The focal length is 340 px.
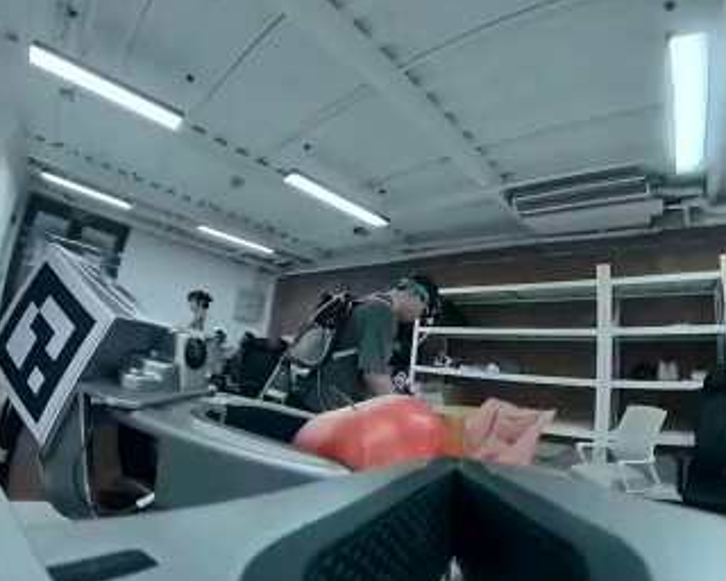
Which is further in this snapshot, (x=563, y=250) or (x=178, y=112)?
(x=563, y=250)

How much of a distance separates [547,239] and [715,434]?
2223 mm

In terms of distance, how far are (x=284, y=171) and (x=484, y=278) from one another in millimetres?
2200

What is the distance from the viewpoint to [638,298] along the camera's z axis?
2.196 metres

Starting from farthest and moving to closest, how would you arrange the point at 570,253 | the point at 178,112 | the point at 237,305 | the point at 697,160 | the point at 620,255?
the point at 237,305 → the point at 570,253 → the point at 620,255 → the point at 178,112 → the point at 697,160

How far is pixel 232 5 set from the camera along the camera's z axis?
1.417 meters

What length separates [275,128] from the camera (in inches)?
96.31

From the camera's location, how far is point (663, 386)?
1.604 meters

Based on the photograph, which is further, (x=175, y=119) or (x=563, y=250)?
(x=563, y=250)

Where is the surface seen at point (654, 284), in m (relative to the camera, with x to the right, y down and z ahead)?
(2.062, -0.025, 1.855)

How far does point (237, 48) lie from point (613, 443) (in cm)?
332.7

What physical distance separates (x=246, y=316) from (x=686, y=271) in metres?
5.391

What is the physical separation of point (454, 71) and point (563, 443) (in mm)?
2928

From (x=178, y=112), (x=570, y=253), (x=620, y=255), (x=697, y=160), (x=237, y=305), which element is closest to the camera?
(x=697, y=160)

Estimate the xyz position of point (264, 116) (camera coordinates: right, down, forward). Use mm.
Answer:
(-744, -1198, 2319)

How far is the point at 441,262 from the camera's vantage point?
3.804 m

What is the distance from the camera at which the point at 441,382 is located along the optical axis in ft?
10.438

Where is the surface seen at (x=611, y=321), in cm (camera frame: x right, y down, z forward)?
(190.0, 26.3, 217.0)

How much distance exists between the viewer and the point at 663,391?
1891 mm

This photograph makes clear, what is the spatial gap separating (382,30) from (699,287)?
275.5 centimetres

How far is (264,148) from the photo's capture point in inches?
108.13

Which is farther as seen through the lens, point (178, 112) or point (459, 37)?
point (178, 112)

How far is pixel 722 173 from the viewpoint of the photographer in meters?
1.572
